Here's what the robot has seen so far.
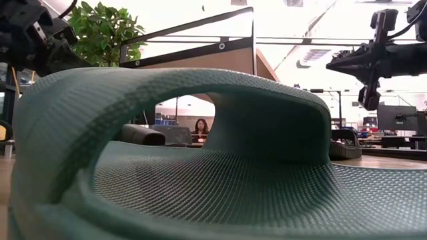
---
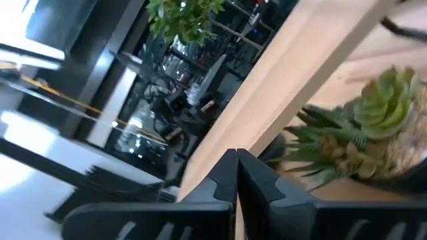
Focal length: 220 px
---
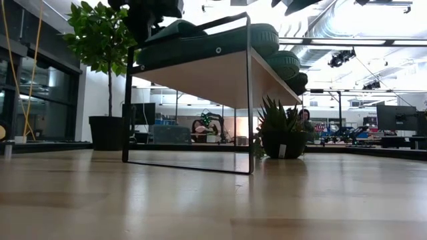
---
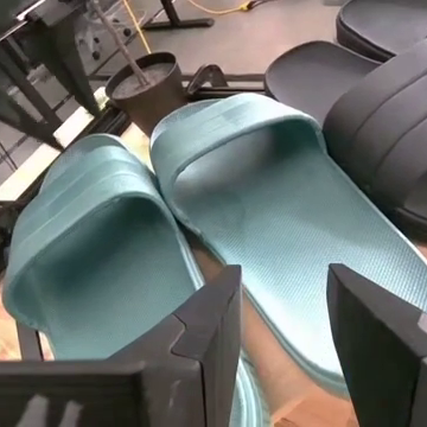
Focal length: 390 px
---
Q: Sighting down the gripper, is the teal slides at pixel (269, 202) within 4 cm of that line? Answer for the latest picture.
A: Yep.
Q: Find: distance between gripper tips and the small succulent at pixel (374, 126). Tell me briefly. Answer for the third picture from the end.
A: It's 14.1 cm.
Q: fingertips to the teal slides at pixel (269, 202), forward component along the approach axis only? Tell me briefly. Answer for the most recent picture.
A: 12.6 cm from the fingertips.
